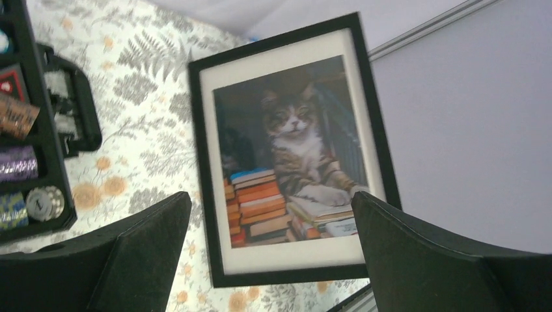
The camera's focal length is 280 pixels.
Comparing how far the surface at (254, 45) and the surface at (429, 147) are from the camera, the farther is the surface at (429, 147).
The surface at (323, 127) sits 18.1 inches from the camera.
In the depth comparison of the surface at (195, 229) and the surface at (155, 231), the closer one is the surface at (155, 231).
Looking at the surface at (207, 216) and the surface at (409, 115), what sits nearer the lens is the surface at (207, 216).
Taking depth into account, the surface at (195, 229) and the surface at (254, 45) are 14.0 inches apart.
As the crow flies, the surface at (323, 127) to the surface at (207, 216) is 10.5 inches.
